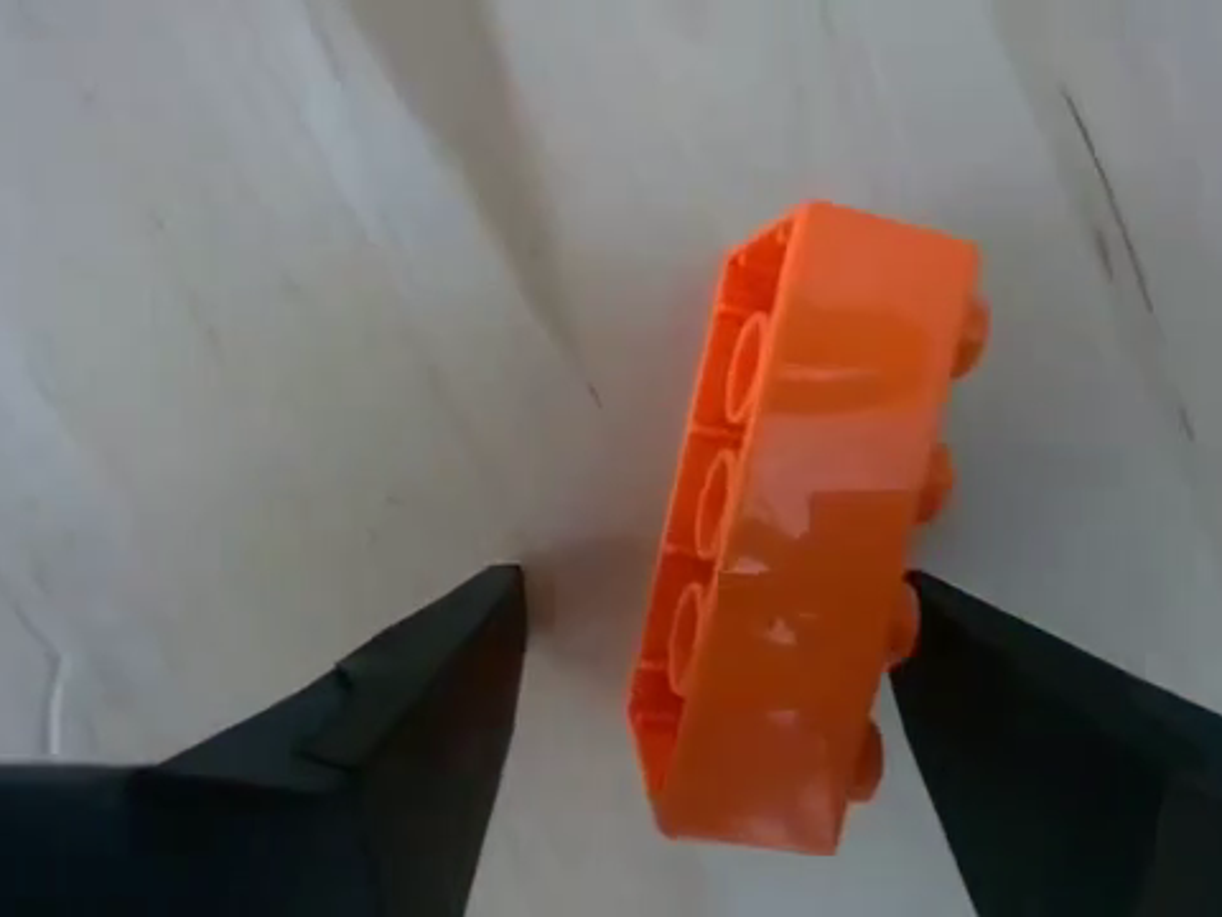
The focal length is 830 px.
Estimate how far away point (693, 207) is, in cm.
10.9
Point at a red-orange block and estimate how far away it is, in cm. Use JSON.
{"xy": [849, 322], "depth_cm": 7.6}
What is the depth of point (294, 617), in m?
0.11
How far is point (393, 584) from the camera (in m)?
0.11
